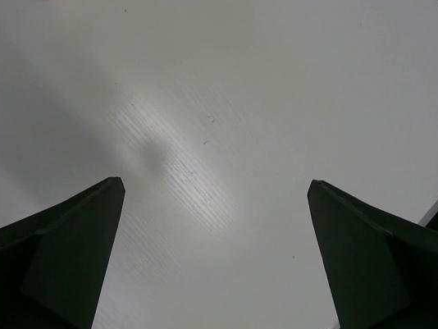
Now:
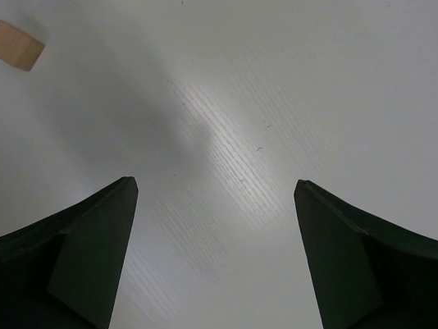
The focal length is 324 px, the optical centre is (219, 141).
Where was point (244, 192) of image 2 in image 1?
[194, 183]
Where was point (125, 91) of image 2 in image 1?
[74, 94]
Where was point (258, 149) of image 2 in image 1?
[205, 143]
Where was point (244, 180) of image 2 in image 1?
[193, 172]
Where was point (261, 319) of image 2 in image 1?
[219, 302]
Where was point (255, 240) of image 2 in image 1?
[208, 228]
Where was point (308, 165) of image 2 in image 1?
[251, 154]
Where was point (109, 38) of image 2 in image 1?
[55, 44]
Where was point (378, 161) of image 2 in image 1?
[310, 146]
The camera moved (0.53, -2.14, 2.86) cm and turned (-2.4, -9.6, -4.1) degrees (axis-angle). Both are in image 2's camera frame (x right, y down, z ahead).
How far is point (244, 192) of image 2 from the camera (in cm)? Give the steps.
In image 1: (194, 183)
Lens distortion: small
Corrected for the turn = (194, 183) rotated by (2.4, 9.6, 4.1) degrees = (246, 169)
Disparity in y = 169 - 192 = -23 px
Pixels from centre = 169 - 141 = 28 px
Depth = (focal length · move down - pixels from centre · move ahead) / disparity = (324 · (-2.14) - 28 · 2.86) / (-23) = (-693.36 - 80.08) / (-23) = -773.44 / (-23) = 33.6 cm
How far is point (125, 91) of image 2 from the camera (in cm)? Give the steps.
In image 1: (74, 94)
Lens distortion: small
Corrected for the turn = (74, 94) rotated by (2.4, 9.6, 4.1) degrees = (138, 75)
Disparity in y = 75 - 91 = -16 px
Pixels from centre = 75 - 141 = -66 px
Depth = (focal length · move down - pixels from centre · move ahead) / disparity = (324 · (-2.14) - (-66) · 2.86) / (-16) = (-693.36 - (-188.76)) / (-16) = -504.6 / (-16) = 31.5 cm
